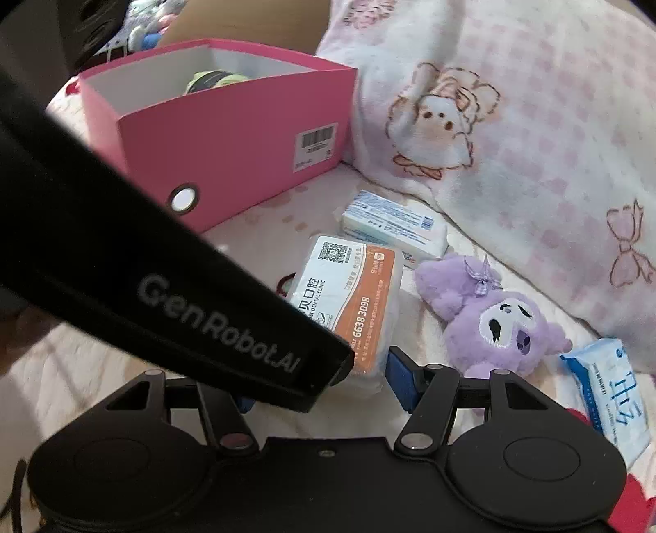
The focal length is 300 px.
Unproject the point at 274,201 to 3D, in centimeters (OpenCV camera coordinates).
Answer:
(-4.4, -7.2, 25.8)

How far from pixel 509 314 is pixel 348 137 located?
22.1cm

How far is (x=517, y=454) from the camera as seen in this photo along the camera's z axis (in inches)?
1.78

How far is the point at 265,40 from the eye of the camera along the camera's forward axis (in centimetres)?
39.7

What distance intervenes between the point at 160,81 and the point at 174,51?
0.048 metres

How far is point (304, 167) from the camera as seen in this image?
264 millimetres

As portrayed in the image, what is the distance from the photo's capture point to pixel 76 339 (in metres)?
0.146

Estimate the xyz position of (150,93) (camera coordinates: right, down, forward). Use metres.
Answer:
(-0.248, -0.272, 0.319)

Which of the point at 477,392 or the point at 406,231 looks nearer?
the point at 477,392

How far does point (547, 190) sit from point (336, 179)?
0.198 meters

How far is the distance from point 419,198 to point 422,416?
0.248m

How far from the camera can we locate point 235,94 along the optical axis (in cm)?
16.1

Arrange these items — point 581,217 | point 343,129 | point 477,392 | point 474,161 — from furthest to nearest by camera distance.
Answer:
1. point 343,129
2. point 474,161
3. point 581,217
4. point 477,392

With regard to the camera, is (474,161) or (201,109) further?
(474,161)

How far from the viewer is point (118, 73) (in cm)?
26.0

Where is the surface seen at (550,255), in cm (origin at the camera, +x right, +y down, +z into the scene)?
(19.2, -2.4, 20.8)

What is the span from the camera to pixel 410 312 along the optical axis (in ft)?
0.648

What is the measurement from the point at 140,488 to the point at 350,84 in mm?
289

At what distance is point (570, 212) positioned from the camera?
0.612 ft

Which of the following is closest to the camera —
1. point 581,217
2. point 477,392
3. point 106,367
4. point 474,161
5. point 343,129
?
point 477,392

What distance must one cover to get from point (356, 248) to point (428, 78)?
20.8 cm

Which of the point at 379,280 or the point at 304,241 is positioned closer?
the point at 379,280

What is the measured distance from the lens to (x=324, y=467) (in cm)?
5.2
